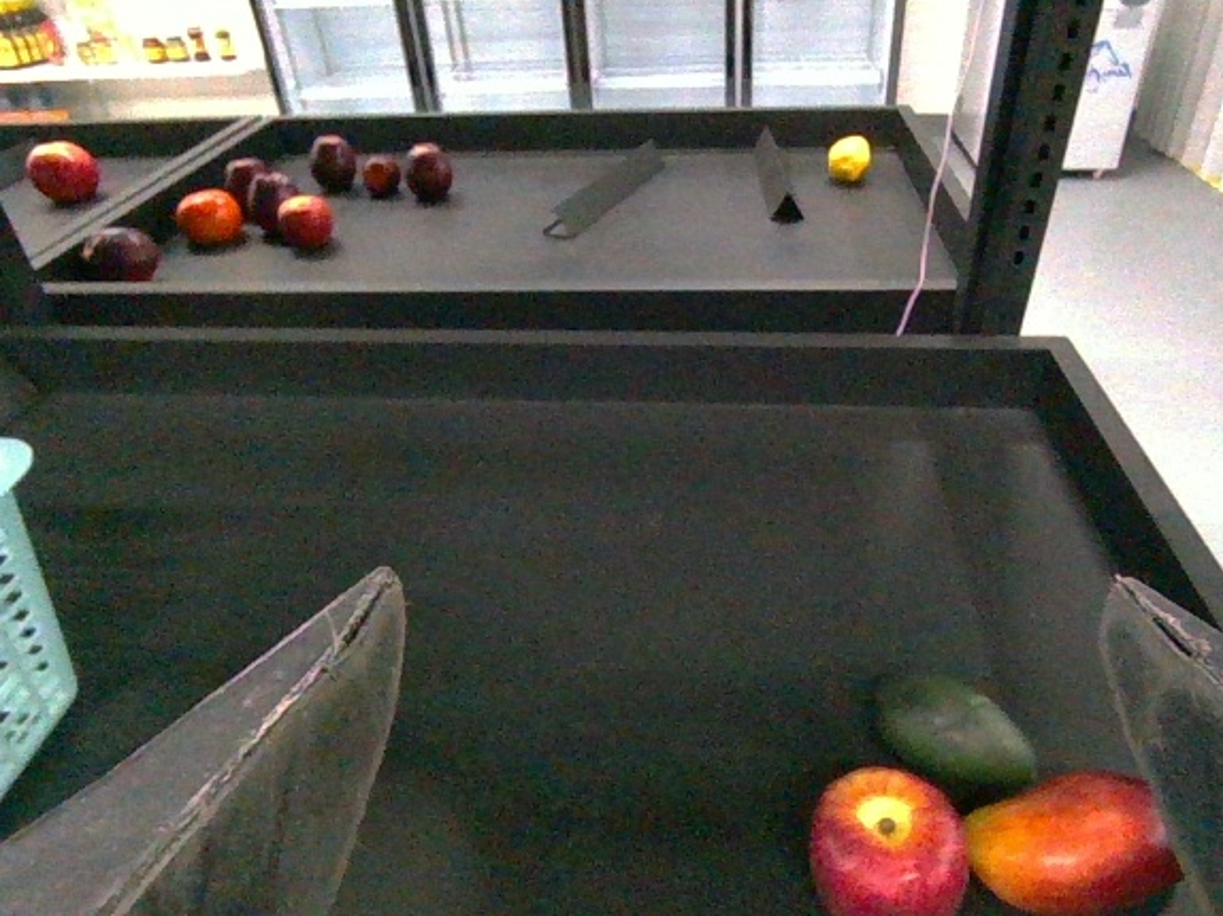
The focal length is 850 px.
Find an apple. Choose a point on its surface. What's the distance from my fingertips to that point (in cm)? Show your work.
Where the fingertips would meet: pixel (748, 605), depth ≈ 10.0 cm
Apple: pixel (887, 844), depth ≈ 41.7 cm
Forward = object depth - fingertip depth = 41.7 - 10.0 = 31.7 cm
Right of the fingertips ≈ 9.4 cm
Down from the fingertips ≈ 19.0 cm
Straight-line distance = sqrt(forward^2 + right^2 + down^2) = sqrt(31.7^2 + 9.4^2 + 19.0^2) = 38.1 cm
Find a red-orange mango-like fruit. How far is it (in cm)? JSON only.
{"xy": [1072, 844], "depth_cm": 43.0}
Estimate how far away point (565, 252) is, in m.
1.168
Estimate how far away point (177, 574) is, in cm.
66.0
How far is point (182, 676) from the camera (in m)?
0.569
